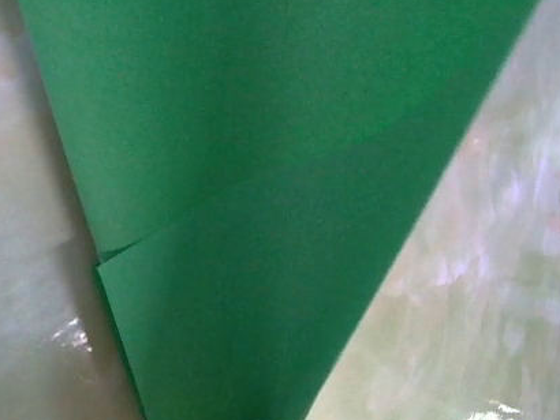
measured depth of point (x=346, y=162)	65mm
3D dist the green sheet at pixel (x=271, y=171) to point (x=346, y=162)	10mm
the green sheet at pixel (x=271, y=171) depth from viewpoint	68mm
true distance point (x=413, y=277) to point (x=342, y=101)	85mm
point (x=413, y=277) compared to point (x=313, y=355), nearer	point (x=313, y=355)
